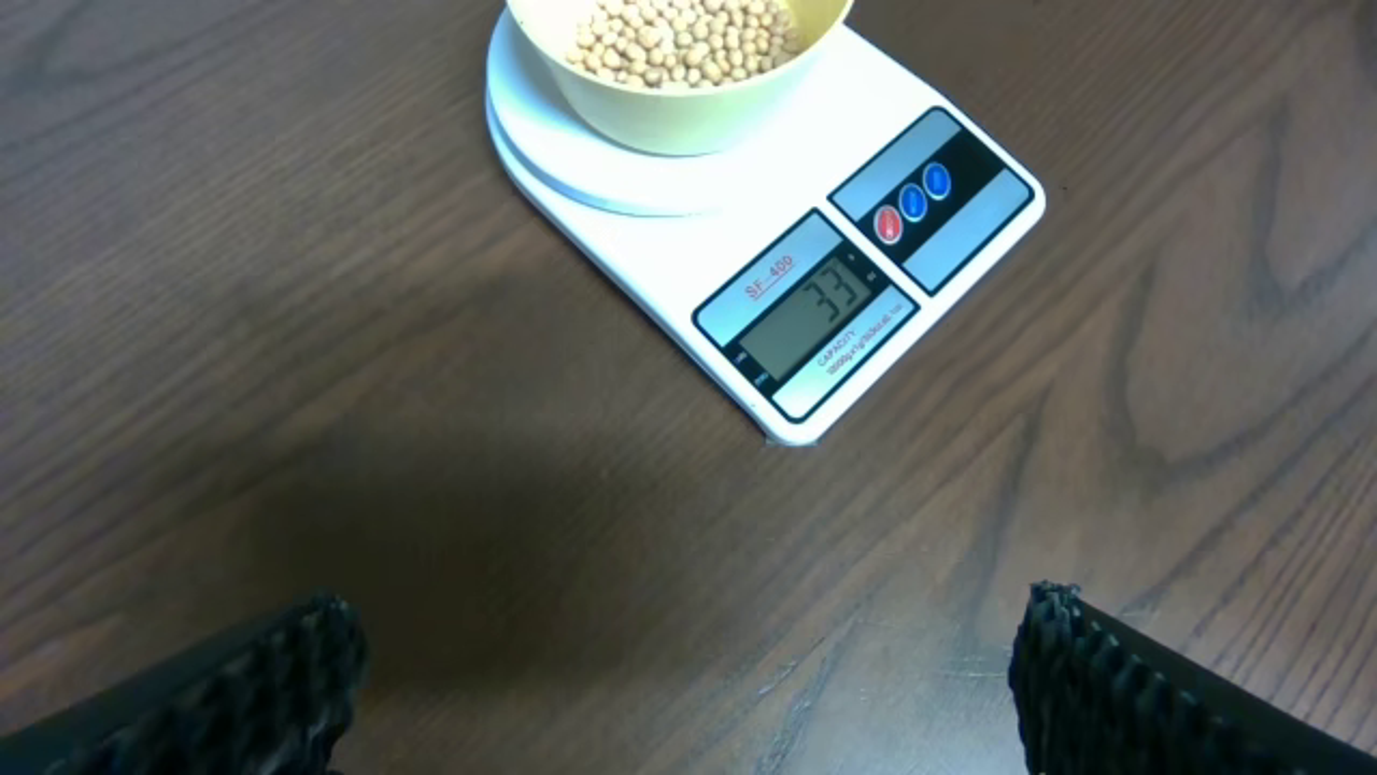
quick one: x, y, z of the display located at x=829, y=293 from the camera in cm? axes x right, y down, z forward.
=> 4.9, -3.5, 25.5
